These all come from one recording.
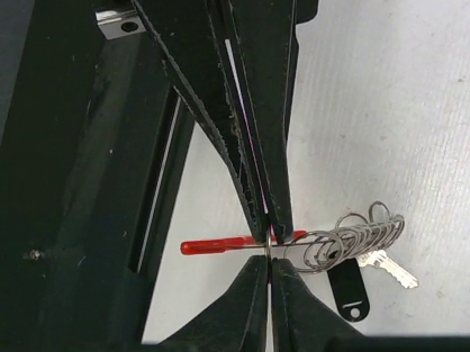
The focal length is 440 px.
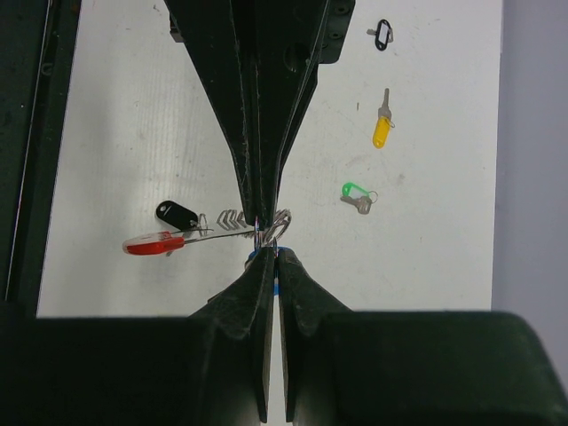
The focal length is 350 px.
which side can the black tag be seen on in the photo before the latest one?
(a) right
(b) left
(a)

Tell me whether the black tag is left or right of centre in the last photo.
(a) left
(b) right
(a)

